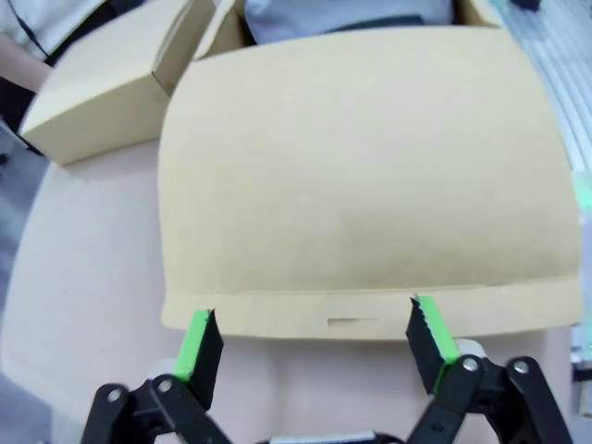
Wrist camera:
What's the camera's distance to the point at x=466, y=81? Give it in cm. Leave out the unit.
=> 17.7
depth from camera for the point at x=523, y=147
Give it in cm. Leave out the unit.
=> 15.5
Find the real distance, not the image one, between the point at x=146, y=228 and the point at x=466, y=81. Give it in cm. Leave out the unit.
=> 29.1
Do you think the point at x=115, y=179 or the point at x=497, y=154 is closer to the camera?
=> point at x=497, y=154
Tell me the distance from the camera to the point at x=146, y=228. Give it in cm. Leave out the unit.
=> 30.0
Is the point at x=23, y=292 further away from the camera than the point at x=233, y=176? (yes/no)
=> Yes.
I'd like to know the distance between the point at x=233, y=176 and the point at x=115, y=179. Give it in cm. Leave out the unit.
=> 21.8
